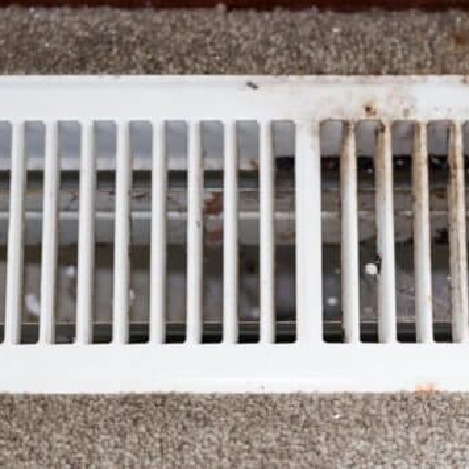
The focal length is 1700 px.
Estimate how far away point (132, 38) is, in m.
0.67
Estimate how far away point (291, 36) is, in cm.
67.3
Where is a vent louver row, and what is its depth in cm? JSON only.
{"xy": [372, 212], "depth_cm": 67.0}
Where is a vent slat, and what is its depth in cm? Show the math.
Pixel: (157, 239)
Opposite edges: (157, 341), (160, 120)
Size in the image = √((160 − 157)² + (341 − 120)²) = 221 px
Real size ≈ 8.4 cm
Distance from the camera = focal length × real size / size in the image = 1700 × 8.4 / 221 = 64.6 cm
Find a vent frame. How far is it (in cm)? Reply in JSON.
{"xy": [311, 352], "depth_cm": 63.8}
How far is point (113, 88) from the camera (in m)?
0.66
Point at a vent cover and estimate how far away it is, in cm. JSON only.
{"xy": [311, 235], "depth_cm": 64.4}
